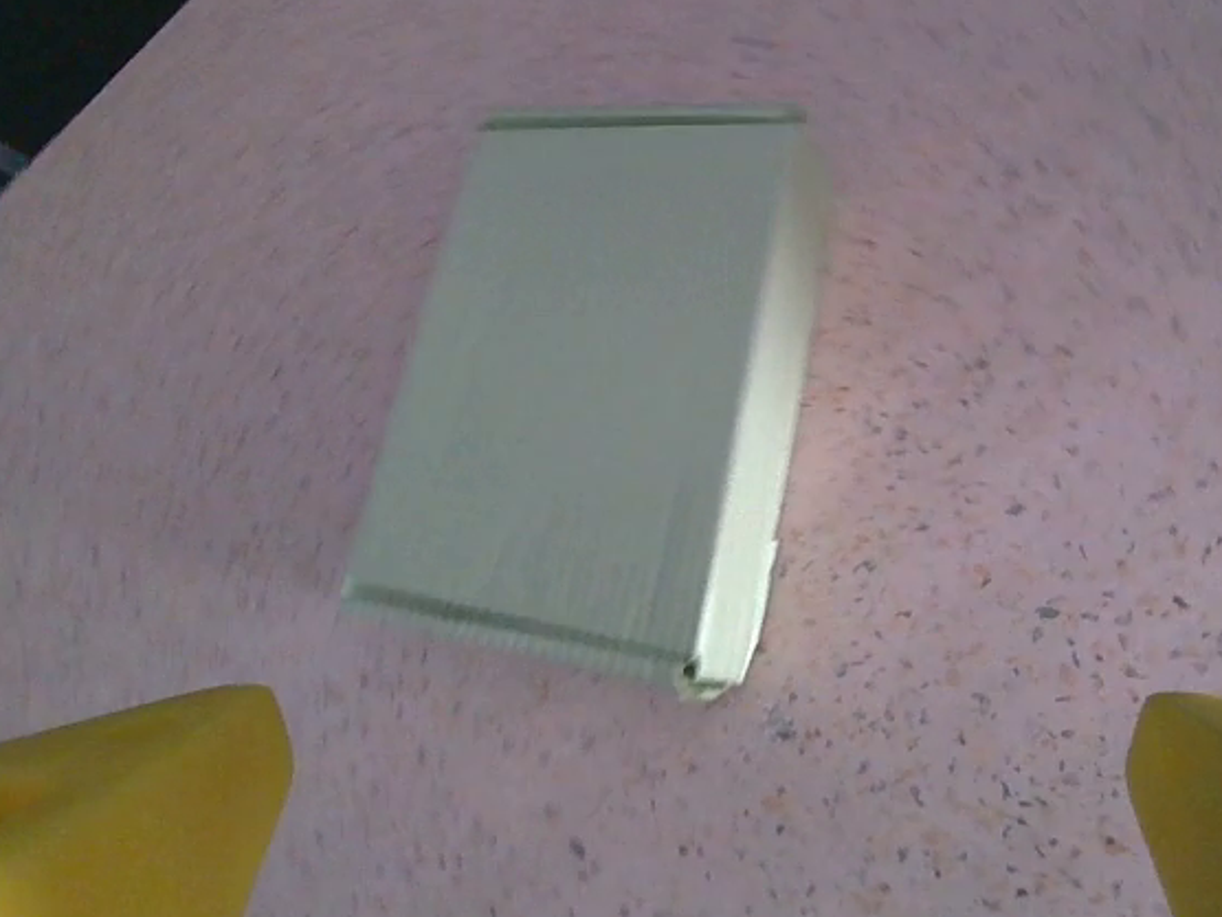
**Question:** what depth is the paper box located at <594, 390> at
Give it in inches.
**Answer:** 8.6 inches

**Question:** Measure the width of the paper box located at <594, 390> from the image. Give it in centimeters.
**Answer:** 10.9 centimeters

